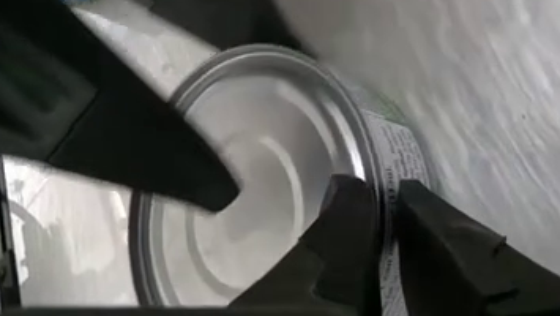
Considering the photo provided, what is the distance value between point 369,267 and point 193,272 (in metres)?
0.080

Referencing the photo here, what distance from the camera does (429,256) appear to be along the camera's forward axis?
0.084m

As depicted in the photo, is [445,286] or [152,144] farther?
[152,144]

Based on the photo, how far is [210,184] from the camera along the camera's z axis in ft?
0.423

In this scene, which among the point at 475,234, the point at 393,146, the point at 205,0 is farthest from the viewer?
the point at 205,0

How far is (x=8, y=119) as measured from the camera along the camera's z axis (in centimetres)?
10.9

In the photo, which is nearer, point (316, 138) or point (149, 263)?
point (316, 138)

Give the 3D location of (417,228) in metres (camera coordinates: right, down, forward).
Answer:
(0.024, 0.012, 0.089)

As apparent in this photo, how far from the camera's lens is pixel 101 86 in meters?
0.111

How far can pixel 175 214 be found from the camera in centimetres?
14.7

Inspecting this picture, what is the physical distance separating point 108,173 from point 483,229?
0.081m

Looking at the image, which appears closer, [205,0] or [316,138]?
[316,138]

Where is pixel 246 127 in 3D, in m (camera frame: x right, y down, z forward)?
(-0.008, -0.008, 0.136)

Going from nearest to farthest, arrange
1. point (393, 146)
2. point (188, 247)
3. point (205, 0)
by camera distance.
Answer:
point (393, 146)
point (188, 247)
point (205, 0)

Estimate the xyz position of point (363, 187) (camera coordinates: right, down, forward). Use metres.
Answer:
(0.017, 0.006, 0.101)

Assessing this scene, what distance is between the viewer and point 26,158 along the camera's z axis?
0.115 m

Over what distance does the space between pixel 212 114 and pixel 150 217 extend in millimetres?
33

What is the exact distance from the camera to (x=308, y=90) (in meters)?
0.122

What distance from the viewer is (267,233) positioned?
0.130 meters

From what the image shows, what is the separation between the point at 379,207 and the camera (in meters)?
0.101

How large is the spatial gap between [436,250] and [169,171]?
0.067m

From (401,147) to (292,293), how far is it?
0.201 feet

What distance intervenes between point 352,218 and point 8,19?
7.4 centimetres
